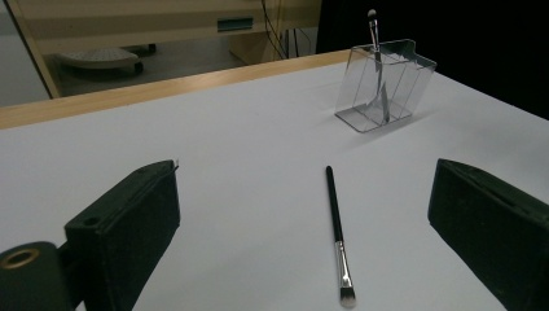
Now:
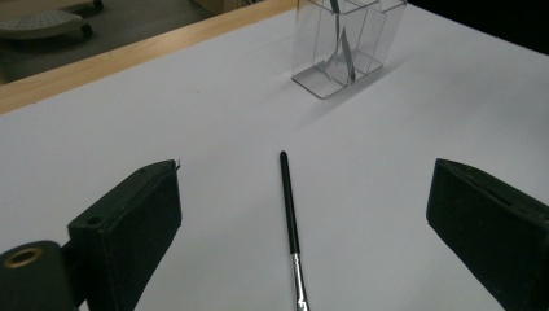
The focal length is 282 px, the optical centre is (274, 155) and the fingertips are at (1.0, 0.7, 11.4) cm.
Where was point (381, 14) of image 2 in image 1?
[415, 71]
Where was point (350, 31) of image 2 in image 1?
[388, 84]
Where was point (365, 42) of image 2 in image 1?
[399, 95]
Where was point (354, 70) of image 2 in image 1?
[388, 114]
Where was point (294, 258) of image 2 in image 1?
[339, 245]
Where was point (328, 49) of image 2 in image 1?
[368, 96]
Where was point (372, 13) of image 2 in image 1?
[408, 70]
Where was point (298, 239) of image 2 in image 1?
[342, 231]
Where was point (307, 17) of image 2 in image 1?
[353, 70]
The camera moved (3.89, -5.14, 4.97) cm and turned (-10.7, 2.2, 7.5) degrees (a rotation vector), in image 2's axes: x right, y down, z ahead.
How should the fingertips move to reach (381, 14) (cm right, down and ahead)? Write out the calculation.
Match in image 1: (415, 71)
Lens distortion: small
Without the rotation = (415, 71) rotated by (10.7, -2.2, -7.5) degrees = (396, -7)
Shift in y = -7 − 14 = -21 px
Pixels from centre = -7 − 155 = -162 px
Depth = (focal length × move down − pixels from centre × move ahead) ÷ shift = (282 × (-5.14) − (-162) × 4.97) ÷ (-21) = (-1449.48 − (-805.14)) ÷ (-21) = -644.34 ÷ (-21) = 30.7 cm
Right of the camera ≈ 11.7 cm
Down from the camera ≈ -15.5 cm
Offset = (right, down, depth) − fingertips = (11.7, -15.5, 30.7) − (1.0, 0.7, 11.4) = (10.7, -16.2, 19.3) cm
Between the fingers? no
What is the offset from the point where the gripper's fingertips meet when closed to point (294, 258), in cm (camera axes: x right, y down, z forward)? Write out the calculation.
Match in image 1: (339, 245)
Lens distortion: small
Without the rotation = (339, 245) rotated by (10.7, -2.2, -7.5) degrees = (333, 181)
Shift in y = 181 − 258 = -77 px
Pixels from centre = 181 − 155 = 26 px
Depth = (focal length × move down − pixels from centre × move ahead) ÷ shift = (282 × (-5.14) − 26 × 4.97) ÷ (-77) = (-1449.48 − 129.22) ÷ (-77) = -1578.7 ÷ (-77) = 20.5 cm
Right of the camera = (x − centre x) × depth ÷ focal length = (294 − 274) × 20.5 ÷ 282 = 1.5 cm
Down from the camera = (y − centre y) × depth ÷ focal length = (258 − 155) × 20.5 ÷ 282 = 7.5 cm
Offset = (right, down, depth) − fingertips = (1.5, 7.5, 20.5) − (1.0, 0.7, 11.4) = (0.5, 6.8, 9.1) cm
Between the fingers? no
